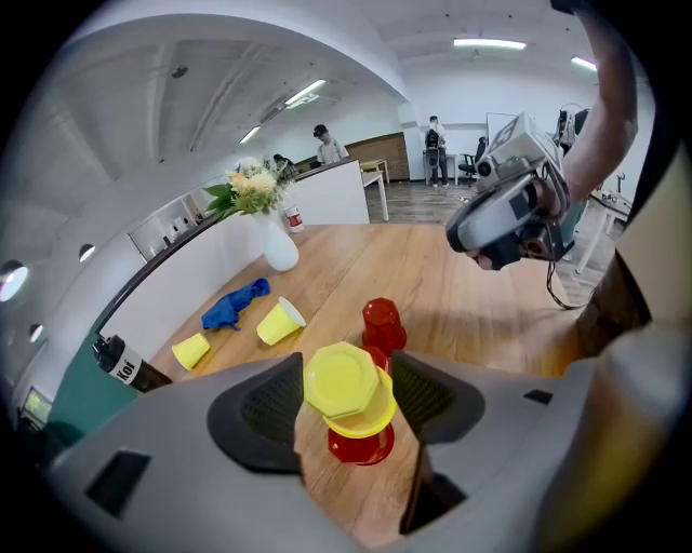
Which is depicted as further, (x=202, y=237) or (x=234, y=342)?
(x=202, y=237)

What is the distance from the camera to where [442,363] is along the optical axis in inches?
2.52

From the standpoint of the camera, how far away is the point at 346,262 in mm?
462

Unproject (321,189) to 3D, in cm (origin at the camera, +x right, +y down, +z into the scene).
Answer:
(-15.0, -52.3, 91.9)

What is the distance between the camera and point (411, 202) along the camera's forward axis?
2826 mm

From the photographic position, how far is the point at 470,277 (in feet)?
1.013

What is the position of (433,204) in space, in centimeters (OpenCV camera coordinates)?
(154.8, -126.1, 257.1)

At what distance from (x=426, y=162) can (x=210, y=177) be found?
5793 mm

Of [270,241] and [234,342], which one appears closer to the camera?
[234,342]

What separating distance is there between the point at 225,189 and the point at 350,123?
5.102 metres

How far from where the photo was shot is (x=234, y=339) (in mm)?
330

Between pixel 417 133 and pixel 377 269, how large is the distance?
14.974 feet

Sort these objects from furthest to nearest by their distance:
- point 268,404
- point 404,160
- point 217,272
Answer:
1. point 404,160
2. point 217,272
3. point 268,404

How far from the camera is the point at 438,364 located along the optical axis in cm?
6.4

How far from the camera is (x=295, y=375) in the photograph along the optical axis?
76mm

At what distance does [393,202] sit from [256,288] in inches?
125.25

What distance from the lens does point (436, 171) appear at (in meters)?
3.053

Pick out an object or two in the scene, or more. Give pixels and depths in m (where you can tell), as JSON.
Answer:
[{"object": "red plastic cup", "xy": [359, 446]}, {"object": "upturned yellow plastic cup", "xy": [344, 381], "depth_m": 0.081}]
